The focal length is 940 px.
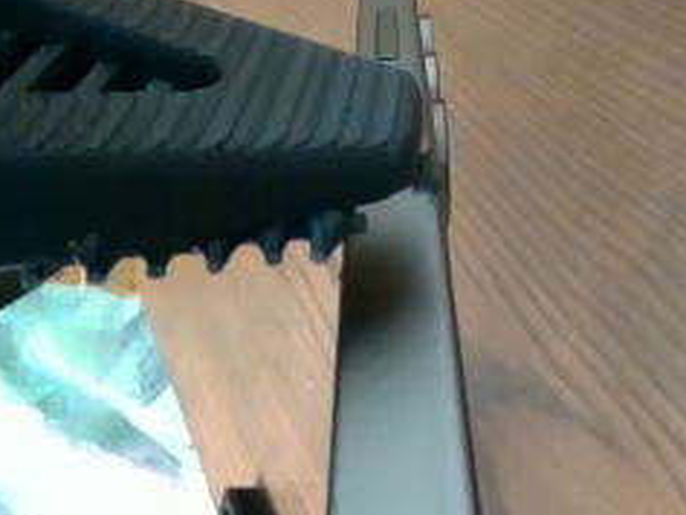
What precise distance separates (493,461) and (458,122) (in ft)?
0.445

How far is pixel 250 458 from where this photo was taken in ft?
1.845

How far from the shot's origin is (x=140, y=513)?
100.1 cm

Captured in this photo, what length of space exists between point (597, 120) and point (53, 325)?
0.707 meters

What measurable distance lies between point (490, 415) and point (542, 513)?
0.044 m

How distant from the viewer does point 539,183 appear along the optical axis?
13.04 inches

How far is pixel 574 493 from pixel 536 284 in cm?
7.3

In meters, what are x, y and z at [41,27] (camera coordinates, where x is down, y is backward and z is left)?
(-0.019, -0.078, 0.025)

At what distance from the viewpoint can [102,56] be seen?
77mm

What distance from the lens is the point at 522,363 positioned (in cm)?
33.0

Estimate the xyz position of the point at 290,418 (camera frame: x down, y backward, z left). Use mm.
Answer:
(88, -514, 28)

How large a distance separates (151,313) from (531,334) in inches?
20.43

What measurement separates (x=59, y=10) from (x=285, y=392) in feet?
1.490

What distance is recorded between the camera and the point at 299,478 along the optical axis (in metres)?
0.494

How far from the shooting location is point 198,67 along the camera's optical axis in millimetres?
75

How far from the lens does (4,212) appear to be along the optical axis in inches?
2.24

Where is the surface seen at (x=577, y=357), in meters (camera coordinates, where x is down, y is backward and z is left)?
(0.033, -0.304, -0.077)

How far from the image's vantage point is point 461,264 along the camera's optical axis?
0.371m
